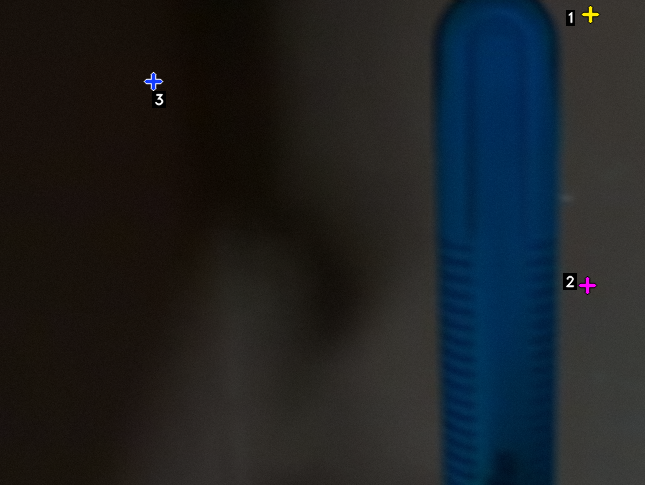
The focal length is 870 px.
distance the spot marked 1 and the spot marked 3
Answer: About 0.062 m apart.
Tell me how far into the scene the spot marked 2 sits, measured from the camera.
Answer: Somewhere near 0.126 m.
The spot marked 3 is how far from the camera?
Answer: Depth: 0.130 m.
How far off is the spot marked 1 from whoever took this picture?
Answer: Estimated at 0.119 m.
